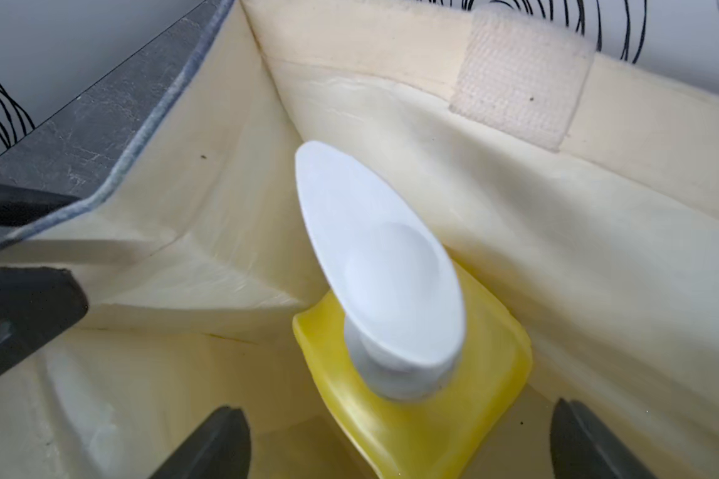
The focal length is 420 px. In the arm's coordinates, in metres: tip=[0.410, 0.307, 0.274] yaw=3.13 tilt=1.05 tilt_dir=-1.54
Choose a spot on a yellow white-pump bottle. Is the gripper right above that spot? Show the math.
Yellow white-pump bottle: at (415, 415)
Spot straight below the gripper: (410, 439)
Error right in the image ≈ 0.002 m
Error up in the image ≈ 0.006 m
Image right, in the arm's axes = (cos(yaw), sin(yaw)) = (cos(3.13), sin(3.13)) = (-1.000, 0.012)
Image up, in the arm's axes = (-sin(yaw), cos(yaw)) = (-0.012, -1.000)
Move = error right · image right + error up · image up = 0.002 · (-1.000, 0.012) + 0.006 · (-0.012, -1.000) = (-0.002, -0.006) m
New position = tip + move = (0.410, 0.307) + (-0.002, -0.006) = (0.408, 0.301) m
Distance to move = √((-0.002)² + (-0.006)²) = 0.006 m
Lined up (within 0.02 m)? 0.006 < 0.02, so yes
